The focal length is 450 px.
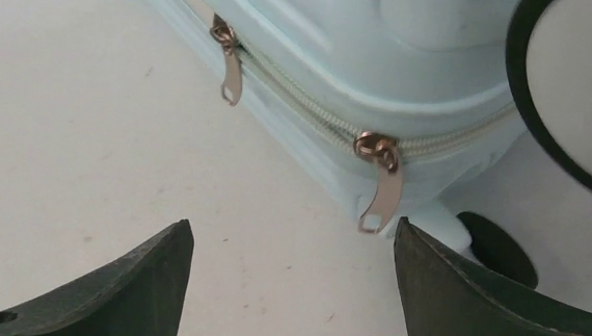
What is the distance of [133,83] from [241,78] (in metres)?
0.186

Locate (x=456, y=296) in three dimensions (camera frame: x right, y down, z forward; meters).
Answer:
(0.033, 0.027, 0.092)

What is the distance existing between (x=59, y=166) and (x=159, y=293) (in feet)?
0.833

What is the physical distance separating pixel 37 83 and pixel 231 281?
0.750 ft

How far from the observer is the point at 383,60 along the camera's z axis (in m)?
0.121

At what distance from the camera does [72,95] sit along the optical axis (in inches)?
13.72

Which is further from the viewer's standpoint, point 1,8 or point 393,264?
point 1,8

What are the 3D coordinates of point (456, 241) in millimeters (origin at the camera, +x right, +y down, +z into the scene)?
(81, 37, 225)

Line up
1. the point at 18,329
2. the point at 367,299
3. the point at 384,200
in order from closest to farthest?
1. the point at 18,329
2. the point at 384,200
3. the point at 367,299

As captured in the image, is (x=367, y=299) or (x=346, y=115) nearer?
(x=346, y=115)

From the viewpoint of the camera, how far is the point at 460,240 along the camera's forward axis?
22.5 centimetres

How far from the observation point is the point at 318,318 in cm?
26.4

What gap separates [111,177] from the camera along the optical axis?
316mm

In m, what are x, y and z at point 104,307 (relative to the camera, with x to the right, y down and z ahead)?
(-0.035, 0.025, 0.081)

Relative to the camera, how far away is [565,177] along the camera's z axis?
287mm

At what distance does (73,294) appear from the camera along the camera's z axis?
86mm

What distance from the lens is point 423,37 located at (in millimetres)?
109

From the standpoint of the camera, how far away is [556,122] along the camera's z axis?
9.0 centimetres

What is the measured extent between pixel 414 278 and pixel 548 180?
8.28 inches

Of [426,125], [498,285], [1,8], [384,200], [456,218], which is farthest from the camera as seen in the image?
[1,8]

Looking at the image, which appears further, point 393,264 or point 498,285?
point 393,264

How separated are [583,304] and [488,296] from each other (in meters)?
0.221

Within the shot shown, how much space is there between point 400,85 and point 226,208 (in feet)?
0.638
